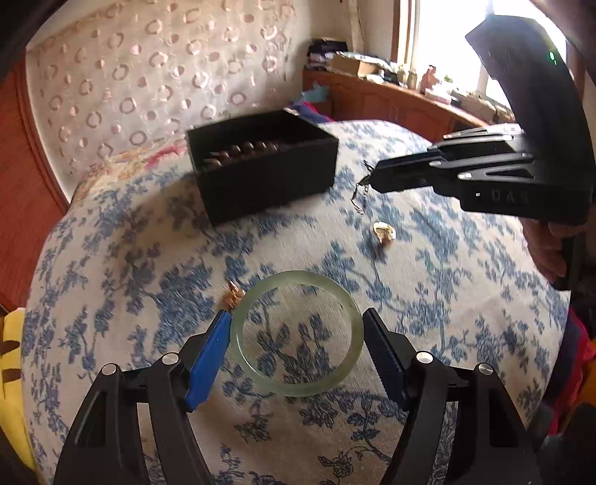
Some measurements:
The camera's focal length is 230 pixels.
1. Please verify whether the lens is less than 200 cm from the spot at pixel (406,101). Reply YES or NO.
YES
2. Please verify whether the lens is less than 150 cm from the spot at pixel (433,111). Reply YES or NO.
YES
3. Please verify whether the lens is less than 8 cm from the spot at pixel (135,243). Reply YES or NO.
NO
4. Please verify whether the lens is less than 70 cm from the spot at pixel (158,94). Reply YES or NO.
NO
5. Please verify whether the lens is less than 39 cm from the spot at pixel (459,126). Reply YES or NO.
NO
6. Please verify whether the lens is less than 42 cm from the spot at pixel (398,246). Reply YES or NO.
YES
